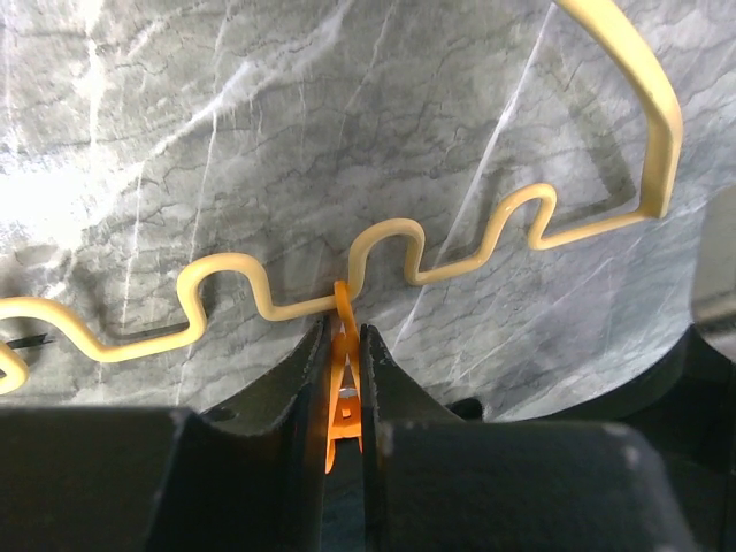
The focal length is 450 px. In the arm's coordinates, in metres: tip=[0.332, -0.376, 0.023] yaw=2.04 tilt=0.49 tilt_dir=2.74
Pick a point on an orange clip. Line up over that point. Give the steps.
Orange clip: at (349, 338)
Where the gripper would land: (340, 317)
Gap right in the image ≈ -0.005 m
Gap up in the image ≈ 0.012 m, after correcting for the viewing angle (in raw pixels, the point is below the landing spot)
Image right, in the arm's axes = (cos(yaw), sin(yaw)) = (cos(2.04), sin(2.04)) = (-0.452, 0.892)
Image up, in the arm's axes = (-sin(yaw), cos(yaw)) = (-0.892, -0.452)
Move = gap right * image right + gap up * image up = -0.005 * (-0.452, 0.892) + 0.012 * (-0.892, -0.452) = (-0.008, -0.010) m
Goal = tip + move = (0.332, -0.376) + (-0.008, -0.010) = (0.324, -0.386) m
Distance to move = sqrt((-0.008)^2 + (-0.010)^2) = 0.013 m
Lined up to begin with (within 0.02 m)? 0.013 < 0.02, so yes
